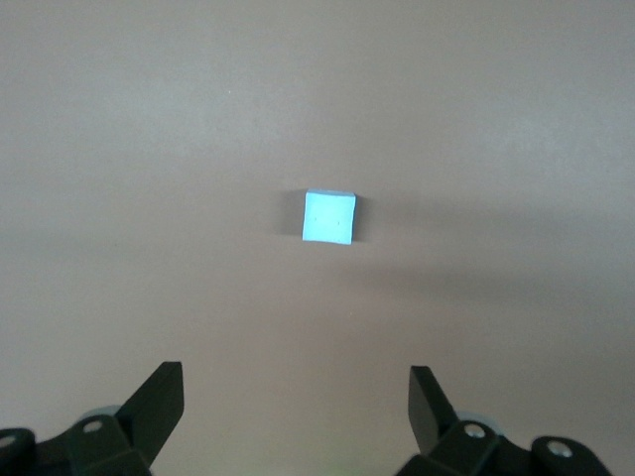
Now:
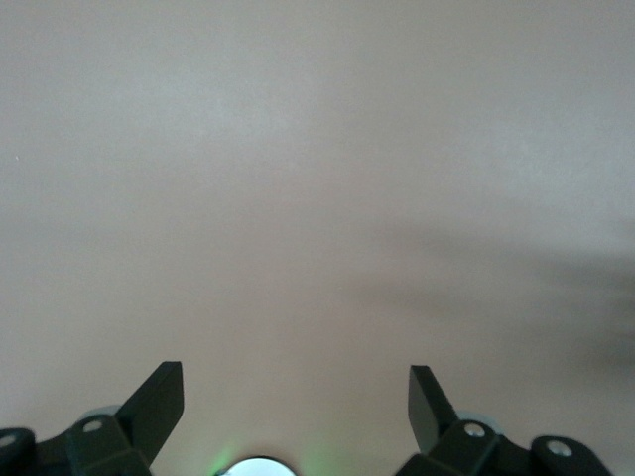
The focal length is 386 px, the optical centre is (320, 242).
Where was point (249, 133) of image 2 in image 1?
[237, 148]
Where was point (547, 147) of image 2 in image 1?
[578, 140]
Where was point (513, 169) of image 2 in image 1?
[540, 168]
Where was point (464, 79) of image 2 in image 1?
[479, 70]
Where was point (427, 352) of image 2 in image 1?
[453, 377]
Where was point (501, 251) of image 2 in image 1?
[531, 261]
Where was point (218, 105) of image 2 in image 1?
[200, 120]
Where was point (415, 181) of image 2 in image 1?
[429, 190]
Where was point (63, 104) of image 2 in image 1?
[27, 131]
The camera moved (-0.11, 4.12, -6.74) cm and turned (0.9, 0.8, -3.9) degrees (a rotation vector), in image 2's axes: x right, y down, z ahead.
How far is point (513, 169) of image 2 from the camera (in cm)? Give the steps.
Match in image 1: (540, 168)
Lens distortion: small
Without the rotation = (540, 168) rotated by (-0.9, -0.8, 3.9) degrees = (537, 190)
Parallax in x = 537 - 513 = 24 px
Pixels from centre = 537 - 320 = 217 px
Depth = (focal length * move right - pixels from centre * move ahead) / parallax = (386 * (-0.11) - 217 * (-6.74)) / 24 = (-42.46 - (-1462.58)) / 24 = 1420.12 / 24 = 59.2 cm
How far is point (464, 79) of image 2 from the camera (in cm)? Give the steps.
Match in image 1: (479, 70)
Lens distortion: small
Without the rotation = (479, 70) rotated by (-0.9, -0.8, 3.9) degrees = (483, 89)
Parallax in x = 483 - 464 = 19 px
Pixels from centre = 483 - 320 = 163 px
Depth = (focal length * move right - pixels from centre * move ahead) / parallax = (386 * (-0.11) - 163 * (-6.74)) / 19 = (-42.46 - (-1098.62)) / 19 = 1056.16 / 19 = 55.6 cm
